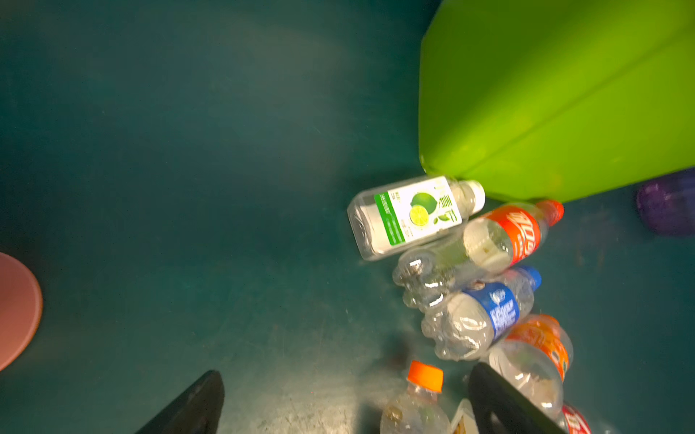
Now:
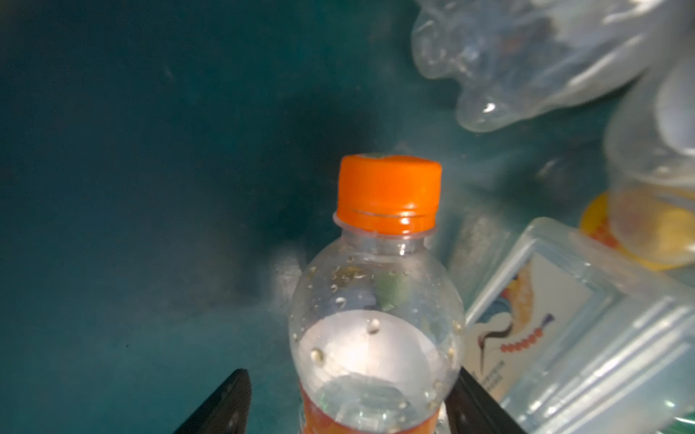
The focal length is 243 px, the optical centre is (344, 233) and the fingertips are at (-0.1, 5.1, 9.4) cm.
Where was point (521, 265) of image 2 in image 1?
[460, 419]
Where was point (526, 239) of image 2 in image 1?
[461, 408]
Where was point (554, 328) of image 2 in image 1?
out of view
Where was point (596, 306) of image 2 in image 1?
out of view
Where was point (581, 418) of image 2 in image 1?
out of view
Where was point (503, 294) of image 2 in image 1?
[455, 432]
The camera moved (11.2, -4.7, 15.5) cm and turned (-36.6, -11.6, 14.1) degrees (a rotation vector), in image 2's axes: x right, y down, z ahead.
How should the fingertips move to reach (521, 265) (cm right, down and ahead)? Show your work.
Same point in image 1: (460, 419)
Lens distortion: small, but non-square pixels can throw off triangulation
Depth by eye ≈ 10.7 cm
Right of the camera = (x - centre x) * depth / focal length = (521 - 344) * 10.7 / 243 = 7.8 cm
Down from the camera = (y - centre y) * depth / focal length = (265 - 233) * 10.7 / 243 = 1.4 cm
Offset = (right, down, depth) - fingertips = (7.8, 1.4, 10.7) - (-0.1, 5.1, 9.4) = (7.9, -3.7, 1.3) cm
Would the fingertips close on that exact spot? no
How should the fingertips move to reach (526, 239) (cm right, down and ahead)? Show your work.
Same point in image 1: (461, 408)
Lens distortion: small, but non-square pixels can throw off triangulation
Depth by eye ≈ 11.1 cm
Right of the camera = (x - centre x) * depth / focal length = (526 - 344) * 11.1 / 243 = 8.3 cm
Down from the camera = (y - centre y) * depth / focal length = (239 - 233) * 11.1 / 243 = 0.3 cm
Offset = (right, down, depth) - fingertips = (8.3, 0.3, 11.1) - (-0.1, 5.1, 9.4) = (8.4, -4.8, 1.7) cm
Would the fingertips close on that exact spot? no
